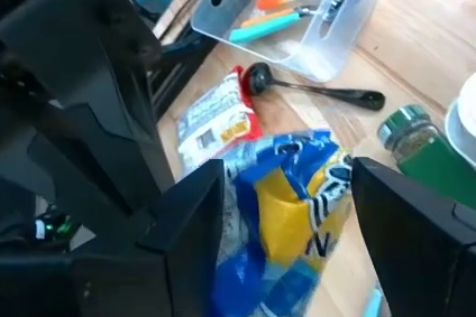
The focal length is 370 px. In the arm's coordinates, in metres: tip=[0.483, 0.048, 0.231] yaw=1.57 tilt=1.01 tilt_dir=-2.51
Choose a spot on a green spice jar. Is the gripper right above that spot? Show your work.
Green spice jar: pixel (428, 161)
Going straight down, the gripper lands at: (296, 178)
Gap right in the picture ≈ -0.024 m (measured parallel to the ground, though from here the point appears right of the landing spot)
Gap up in the picture ≈ 0.048 m
Picture right, in the arm's axes = (cos(yaw), sin(yaw)) = (cos(1.57), sin(1.57)) = (0.001, 1.000)
Picture up, in the arm's axes = (-sin(yaw), cos(yaw)) = (-1.000, 0.001)
Move = gap right × picture right + gap up × picture up = -0.024 × (0.001, 1.000) + 0.048 × (-1.000, 0.001) = (-0.048, -0.024) m
Target = tip + move = (0.483, 0.048) + (-0.048, -0.024) = (0.435, 0.024) m
Length of the move = √((-0.048)² + (-0.024)²) = 0.054 m
Lined up (within 0.02 m)? 0.054 ≥ 0.02, so no
